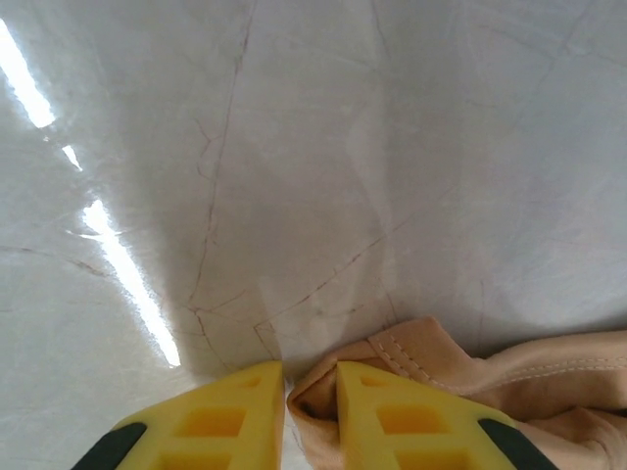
<question>Is the tan cloth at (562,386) on the gripper's right or left side?</question>
<answer>Right.</answer>
<question>The tan cloth — how far ahead of the fingertips along the approach axis?</question>
<answer>About 9 millimeters.</answer>
<question>Check the wrist cam and decide if the hand goes up or down to aim at the tan cloth.</question>
<answer>Down.</answer>
